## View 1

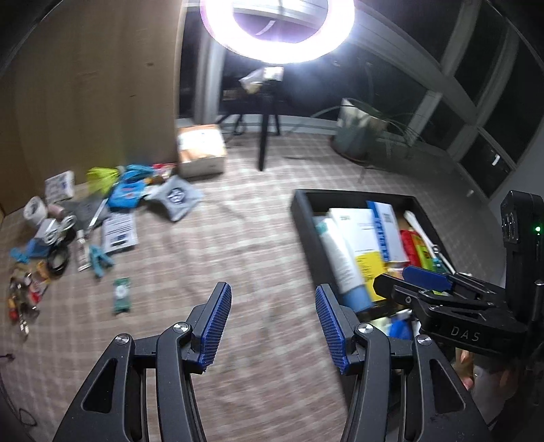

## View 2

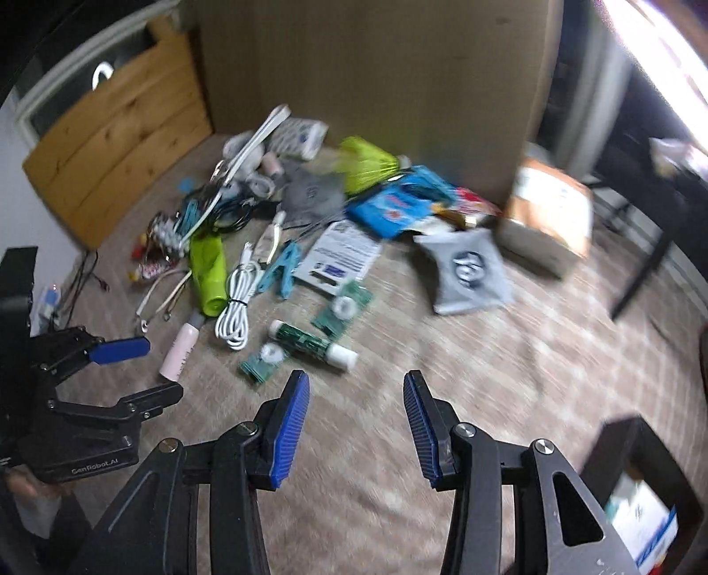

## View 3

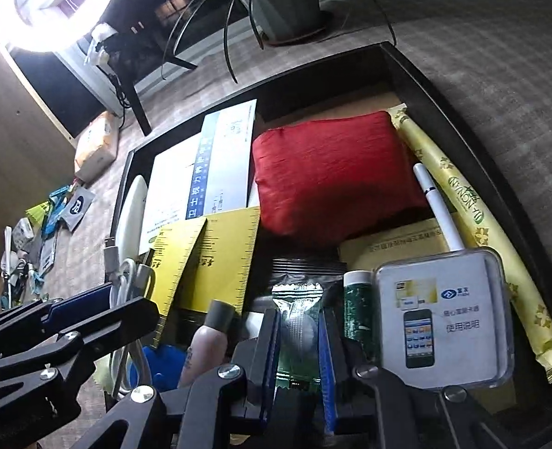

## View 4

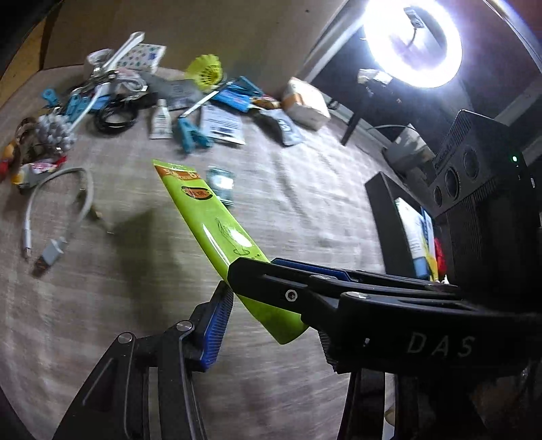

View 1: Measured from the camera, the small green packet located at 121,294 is 9 in away.
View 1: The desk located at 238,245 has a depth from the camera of 12 in.
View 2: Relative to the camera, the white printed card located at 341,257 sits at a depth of 9 in.
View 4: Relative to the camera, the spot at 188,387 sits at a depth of 2 in.
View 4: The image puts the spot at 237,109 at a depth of 12 in.
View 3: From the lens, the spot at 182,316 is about 7 in away.
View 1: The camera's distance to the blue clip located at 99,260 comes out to 9 in.
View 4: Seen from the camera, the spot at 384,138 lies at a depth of 26 in.
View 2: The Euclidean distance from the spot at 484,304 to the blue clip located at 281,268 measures 7 in.
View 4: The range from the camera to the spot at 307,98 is 14 in.
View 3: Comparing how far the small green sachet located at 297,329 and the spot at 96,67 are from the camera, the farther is the spot at 96,67.
